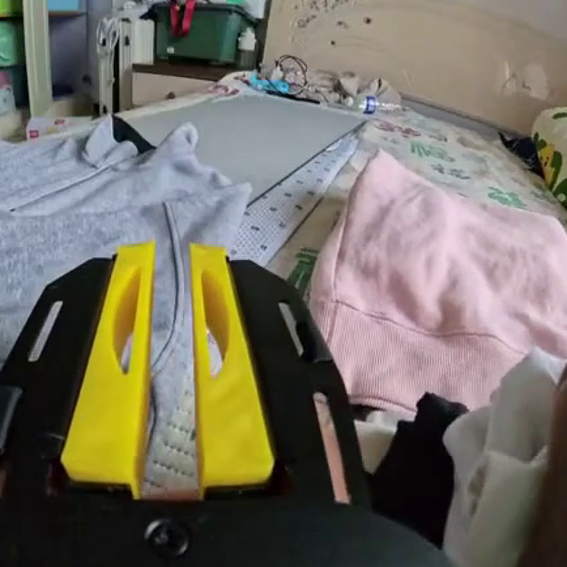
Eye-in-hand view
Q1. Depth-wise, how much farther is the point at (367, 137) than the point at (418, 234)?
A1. 0.804 metres.

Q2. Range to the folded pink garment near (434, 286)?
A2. 0.385 metres.

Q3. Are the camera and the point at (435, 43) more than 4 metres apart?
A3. No.

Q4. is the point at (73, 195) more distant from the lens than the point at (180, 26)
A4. No.

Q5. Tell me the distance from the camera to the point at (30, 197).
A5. 0.451 metres.

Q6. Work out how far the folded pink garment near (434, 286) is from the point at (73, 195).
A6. 0.502 metres.

